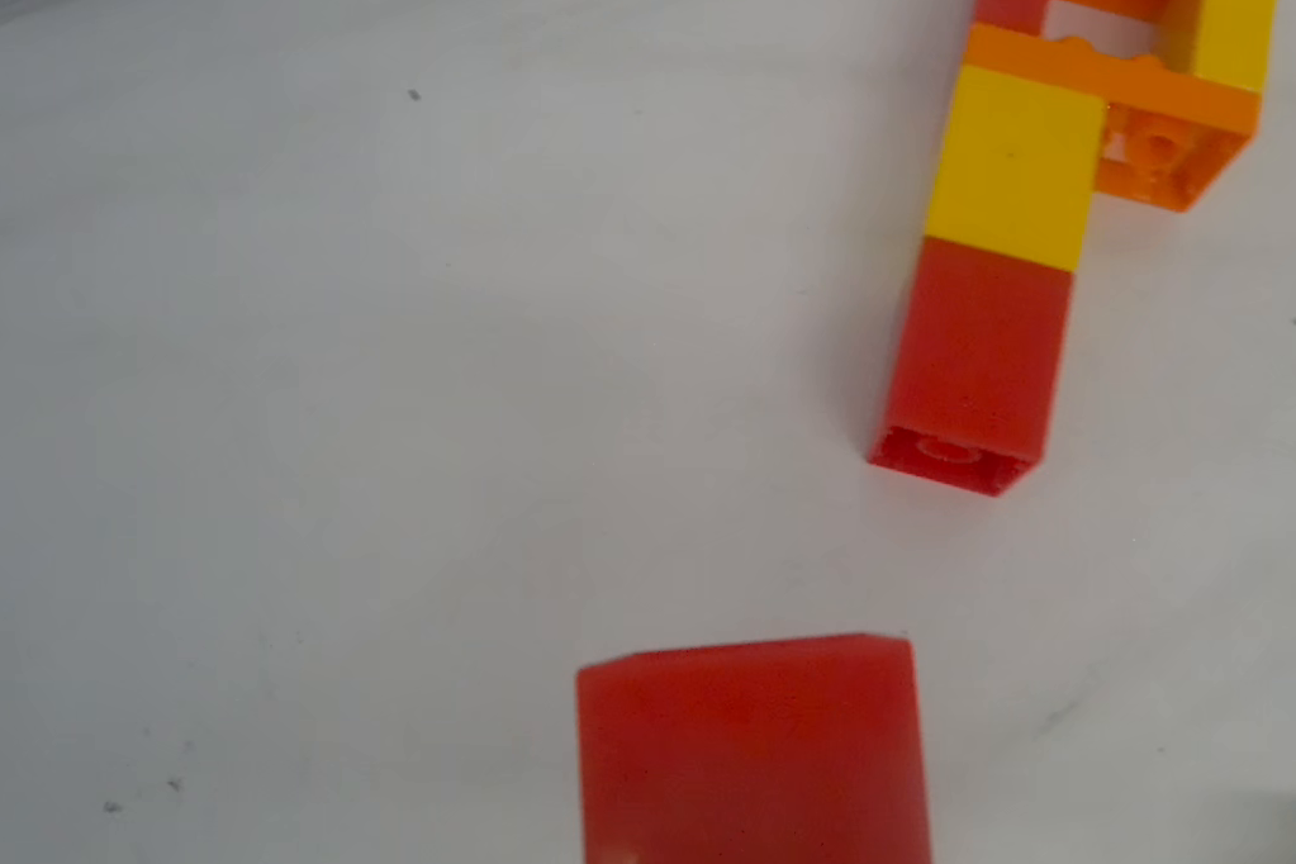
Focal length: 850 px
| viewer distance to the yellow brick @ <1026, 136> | 0.18 m |
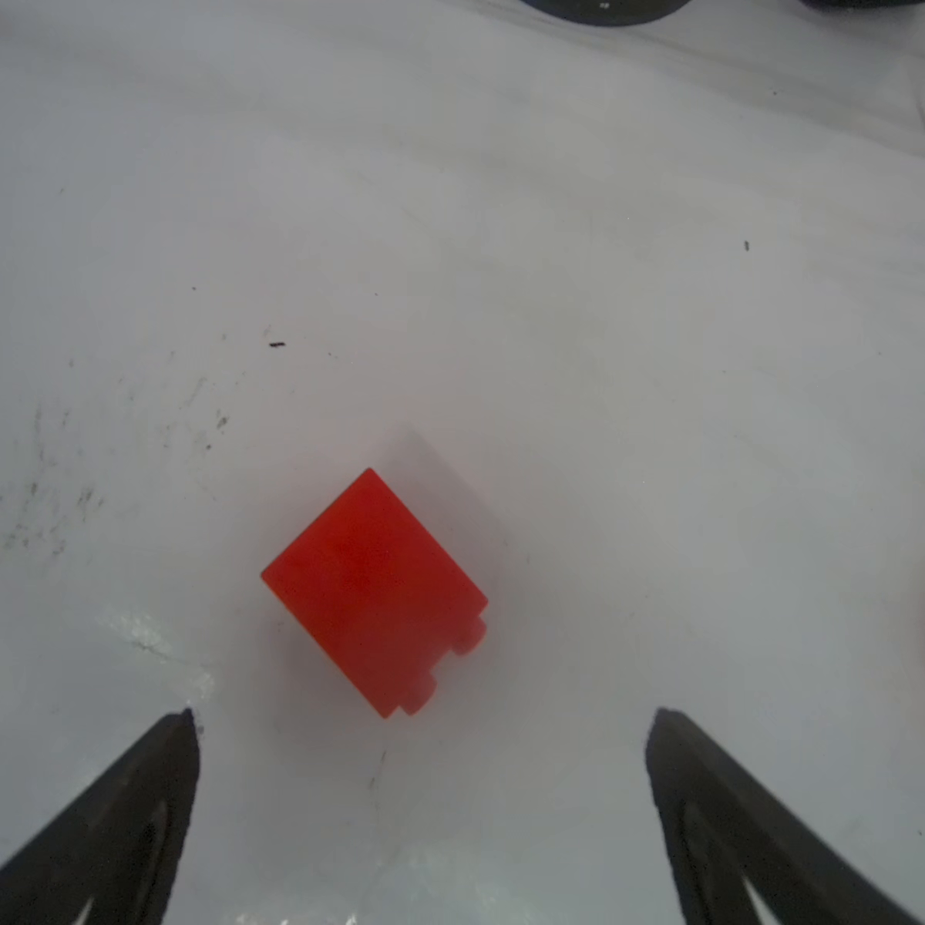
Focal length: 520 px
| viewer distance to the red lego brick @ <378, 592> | 0.11 m |
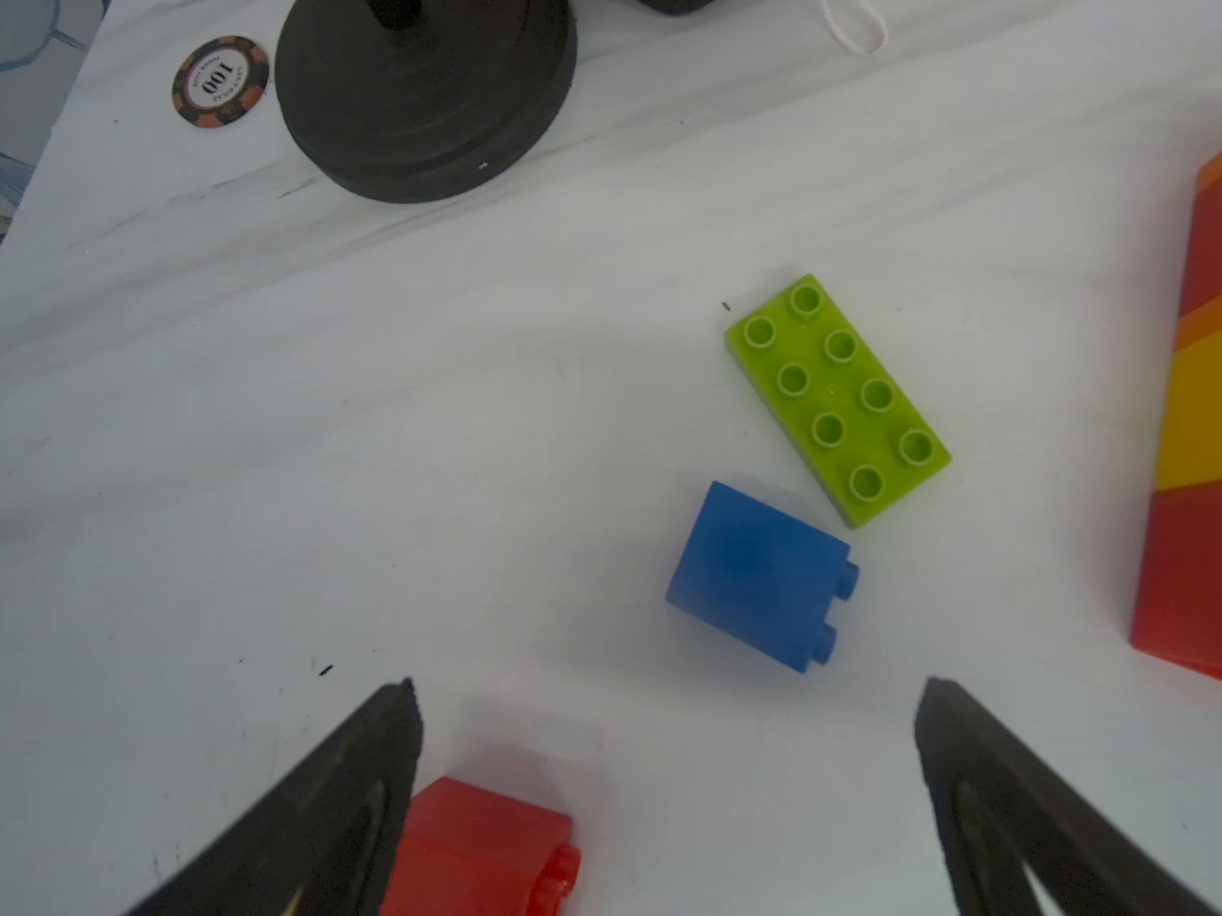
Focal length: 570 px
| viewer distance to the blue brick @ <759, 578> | 0.14 m |
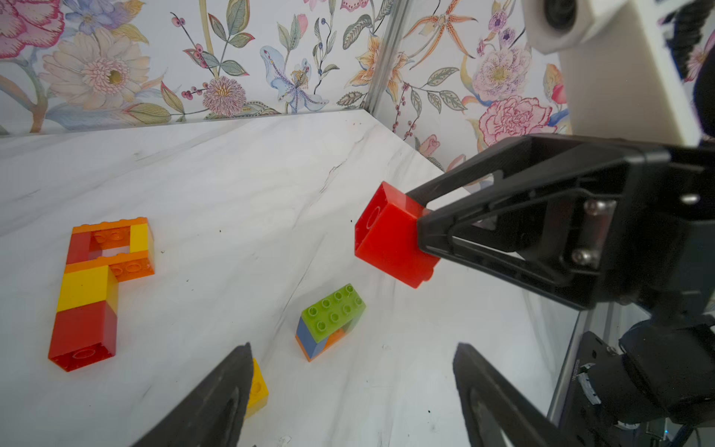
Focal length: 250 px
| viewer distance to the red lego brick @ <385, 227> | 0.11 m |
